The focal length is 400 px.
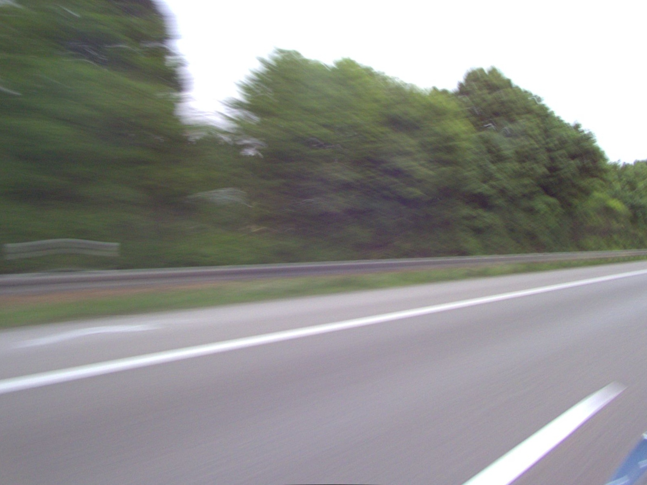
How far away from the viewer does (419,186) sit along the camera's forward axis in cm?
1950

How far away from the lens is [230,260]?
13.5 meters

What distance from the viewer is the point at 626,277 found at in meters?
15.4

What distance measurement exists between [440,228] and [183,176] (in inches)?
556

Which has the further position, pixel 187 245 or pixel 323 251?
pixel 323 251

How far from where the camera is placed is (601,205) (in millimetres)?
37607

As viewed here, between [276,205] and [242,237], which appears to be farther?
[276,205]

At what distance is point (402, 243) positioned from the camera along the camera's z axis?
19.2 m

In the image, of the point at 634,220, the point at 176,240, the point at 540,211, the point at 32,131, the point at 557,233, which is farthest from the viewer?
the point at 634,220

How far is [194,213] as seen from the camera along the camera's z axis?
14.3m

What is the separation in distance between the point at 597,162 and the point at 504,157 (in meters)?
11.2

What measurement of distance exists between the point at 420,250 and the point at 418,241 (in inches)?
18.9

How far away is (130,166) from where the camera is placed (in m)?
12.4

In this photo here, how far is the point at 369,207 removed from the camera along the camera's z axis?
18.1 metres

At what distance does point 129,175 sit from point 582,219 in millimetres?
34488

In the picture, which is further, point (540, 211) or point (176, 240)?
point (540, 211)

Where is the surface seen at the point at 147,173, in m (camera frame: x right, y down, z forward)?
(-5.43, -2.06, 12.55)

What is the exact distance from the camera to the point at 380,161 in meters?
18.8

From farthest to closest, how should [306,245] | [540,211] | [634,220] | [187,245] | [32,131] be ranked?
1. [634,220]
2. [540,211]
3. [306,245]
4. [187,245]
5. [32,131]

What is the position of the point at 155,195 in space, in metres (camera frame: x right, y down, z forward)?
(-5.68, -1.53, 13.68)

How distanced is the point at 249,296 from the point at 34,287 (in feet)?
13.7

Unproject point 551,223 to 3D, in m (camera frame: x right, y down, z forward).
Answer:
(16.69, -1.33, 28.99)

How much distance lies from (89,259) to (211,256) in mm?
4388
